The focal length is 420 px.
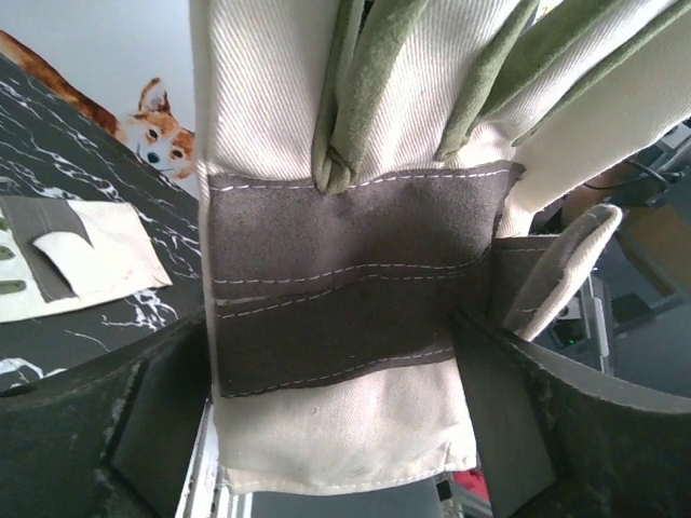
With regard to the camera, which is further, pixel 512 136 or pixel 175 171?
pixel 175 171

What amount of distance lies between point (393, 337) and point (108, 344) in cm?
38.8

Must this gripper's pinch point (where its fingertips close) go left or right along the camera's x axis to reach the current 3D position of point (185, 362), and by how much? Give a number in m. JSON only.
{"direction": "left", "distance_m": 0.041}

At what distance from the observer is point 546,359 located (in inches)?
3.71

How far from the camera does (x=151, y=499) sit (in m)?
0.096

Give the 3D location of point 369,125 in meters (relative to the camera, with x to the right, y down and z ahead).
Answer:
(0.007, -0.031, 0.097)

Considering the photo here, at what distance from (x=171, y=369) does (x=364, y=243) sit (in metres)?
0.063

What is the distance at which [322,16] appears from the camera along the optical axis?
0.276 ft

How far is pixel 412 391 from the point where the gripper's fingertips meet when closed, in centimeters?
4.3

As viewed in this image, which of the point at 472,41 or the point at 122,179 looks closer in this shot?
the point at 472,41

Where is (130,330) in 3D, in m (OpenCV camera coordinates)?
(-0.226, 0.074, 0.460)

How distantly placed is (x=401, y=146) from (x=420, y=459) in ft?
0.460

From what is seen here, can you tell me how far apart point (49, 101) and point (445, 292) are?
640mm

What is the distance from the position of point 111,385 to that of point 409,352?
0.099 metres

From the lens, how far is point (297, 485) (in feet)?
0.532

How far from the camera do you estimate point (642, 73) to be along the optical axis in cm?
11.4

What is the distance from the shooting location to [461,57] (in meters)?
0.097

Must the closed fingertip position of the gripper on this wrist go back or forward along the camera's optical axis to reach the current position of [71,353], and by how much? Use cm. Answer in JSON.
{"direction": "forward", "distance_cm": 24.8}

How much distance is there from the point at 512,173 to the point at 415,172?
47 mm

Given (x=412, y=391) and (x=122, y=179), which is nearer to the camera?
(x=412, y=391)

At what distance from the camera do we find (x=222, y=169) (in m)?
0.095

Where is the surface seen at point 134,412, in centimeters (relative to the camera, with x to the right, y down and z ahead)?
(-4.2, 3.1, 8.7)

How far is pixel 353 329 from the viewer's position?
137 millimetres

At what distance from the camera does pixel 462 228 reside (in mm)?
133

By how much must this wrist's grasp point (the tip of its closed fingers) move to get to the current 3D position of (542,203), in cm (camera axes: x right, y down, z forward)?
(7.6, -4.0, 0.5)

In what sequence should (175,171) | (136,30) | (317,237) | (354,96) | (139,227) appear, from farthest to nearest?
(175,171) → (136,30) → (139,227) → (317,237) → (354,96)

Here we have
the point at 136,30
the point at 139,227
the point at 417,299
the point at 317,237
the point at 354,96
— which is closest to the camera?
the point at 354,96
